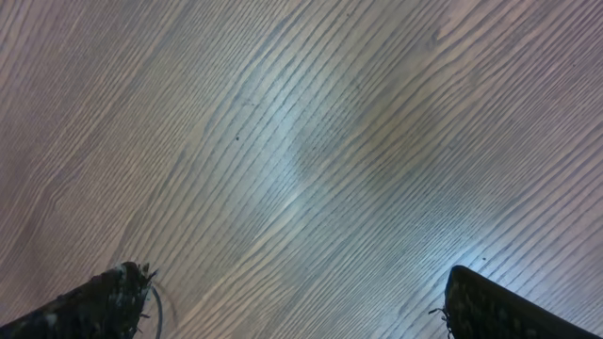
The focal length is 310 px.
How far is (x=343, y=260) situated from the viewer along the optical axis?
323mm

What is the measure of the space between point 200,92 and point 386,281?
0.905ft

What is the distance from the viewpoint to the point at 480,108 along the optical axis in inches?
11.20

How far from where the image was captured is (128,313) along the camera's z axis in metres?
0.085

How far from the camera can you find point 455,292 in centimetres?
9.1

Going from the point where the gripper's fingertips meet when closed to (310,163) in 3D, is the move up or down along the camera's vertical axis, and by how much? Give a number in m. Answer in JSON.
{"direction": "up", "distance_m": 0.040}

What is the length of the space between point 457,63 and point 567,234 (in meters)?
0.196

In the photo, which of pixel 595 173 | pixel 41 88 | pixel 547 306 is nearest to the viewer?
pixel 595 173

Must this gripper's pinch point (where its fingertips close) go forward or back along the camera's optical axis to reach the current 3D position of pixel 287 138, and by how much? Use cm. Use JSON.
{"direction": "forward", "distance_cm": 21.5}

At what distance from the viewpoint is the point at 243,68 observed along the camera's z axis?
0.304 meters

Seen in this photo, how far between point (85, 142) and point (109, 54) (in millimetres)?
101

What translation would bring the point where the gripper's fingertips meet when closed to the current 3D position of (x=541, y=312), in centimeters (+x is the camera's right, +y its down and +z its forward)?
(5.2, -0.4, -3.0)

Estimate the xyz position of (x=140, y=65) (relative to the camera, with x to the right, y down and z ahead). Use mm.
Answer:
(-165, -107, 316)

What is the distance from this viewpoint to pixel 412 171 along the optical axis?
0.300 metres

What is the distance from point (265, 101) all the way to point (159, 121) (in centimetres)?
11.6

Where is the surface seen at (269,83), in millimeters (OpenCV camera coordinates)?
(-29, -84, 304)

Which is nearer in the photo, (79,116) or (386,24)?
(386,24)

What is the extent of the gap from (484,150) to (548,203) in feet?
0.265

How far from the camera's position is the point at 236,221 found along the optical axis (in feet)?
1.083

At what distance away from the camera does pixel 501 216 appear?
29.7 centimetres

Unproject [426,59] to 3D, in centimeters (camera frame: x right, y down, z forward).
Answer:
(11.9, -10.1, 28.3)

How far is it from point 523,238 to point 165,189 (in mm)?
372

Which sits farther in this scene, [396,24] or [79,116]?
[79,116]

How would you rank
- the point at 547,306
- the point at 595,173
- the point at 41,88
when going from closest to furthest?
the point at 595,173 < the point at 547,306 < the point at 41,88

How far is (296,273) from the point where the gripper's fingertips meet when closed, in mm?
249

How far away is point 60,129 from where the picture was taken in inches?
13.31
